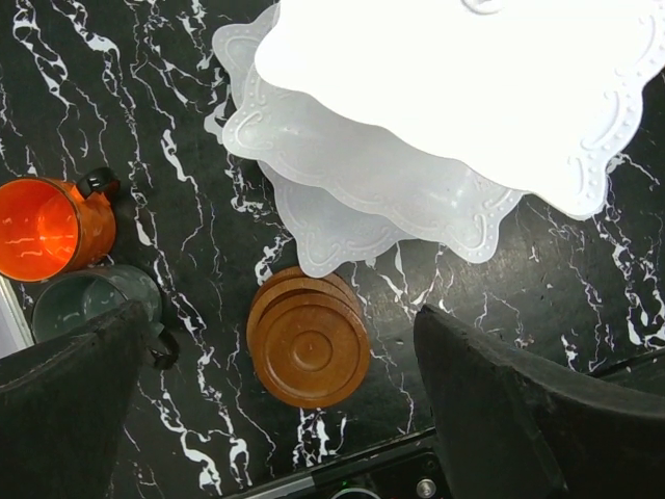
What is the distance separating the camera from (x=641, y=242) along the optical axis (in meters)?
0.467

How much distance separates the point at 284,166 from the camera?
293 millimetres

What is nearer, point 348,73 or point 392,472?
point 348,73

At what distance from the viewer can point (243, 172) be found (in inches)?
17.04

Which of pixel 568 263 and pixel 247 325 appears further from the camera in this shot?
pixel 568 263

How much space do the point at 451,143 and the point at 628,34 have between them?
82 millimetres

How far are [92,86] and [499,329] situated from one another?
46.6 cm

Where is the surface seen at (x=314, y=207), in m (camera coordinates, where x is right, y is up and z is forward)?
(-0.018, 0.039, 0.423)

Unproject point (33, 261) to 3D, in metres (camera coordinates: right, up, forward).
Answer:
(-0.254, -0.010, 0.356)

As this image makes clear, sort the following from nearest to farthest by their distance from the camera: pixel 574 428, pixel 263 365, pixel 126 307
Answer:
pixel 574 428, pixel 126 307, pixel 263 365

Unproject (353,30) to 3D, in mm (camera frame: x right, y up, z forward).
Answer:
(8, 86, 178)

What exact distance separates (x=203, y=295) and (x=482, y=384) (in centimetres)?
37.7

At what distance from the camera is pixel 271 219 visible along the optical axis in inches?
17.26

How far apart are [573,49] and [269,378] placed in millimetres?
339

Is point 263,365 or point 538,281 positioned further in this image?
point 538,281

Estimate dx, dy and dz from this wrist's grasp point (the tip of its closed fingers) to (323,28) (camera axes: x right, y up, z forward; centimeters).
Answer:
(1.4, 10.5, 2.7)

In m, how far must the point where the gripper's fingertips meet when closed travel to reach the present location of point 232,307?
0.308

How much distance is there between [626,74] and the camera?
0.188m

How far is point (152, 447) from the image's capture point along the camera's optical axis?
44.9 centimetres

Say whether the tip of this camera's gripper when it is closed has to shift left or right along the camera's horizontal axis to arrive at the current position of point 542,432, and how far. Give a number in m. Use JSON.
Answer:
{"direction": "right", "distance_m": 0.053}

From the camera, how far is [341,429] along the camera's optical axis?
1.513 feet

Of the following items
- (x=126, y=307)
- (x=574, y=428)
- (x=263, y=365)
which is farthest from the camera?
(x=263, y=365)

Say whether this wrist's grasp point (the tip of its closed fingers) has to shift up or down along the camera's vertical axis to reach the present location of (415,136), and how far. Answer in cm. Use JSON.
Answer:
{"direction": "up", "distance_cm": 6.3}

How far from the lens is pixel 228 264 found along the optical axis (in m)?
0.439

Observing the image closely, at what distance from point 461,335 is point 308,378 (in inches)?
12.91

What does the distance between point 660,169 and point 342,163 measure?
1.140ft

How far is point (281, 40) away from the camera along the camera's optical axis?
0.559 feet
